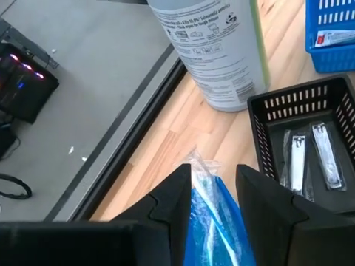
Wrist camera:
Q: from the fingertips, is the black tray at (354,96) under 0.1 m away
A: nope
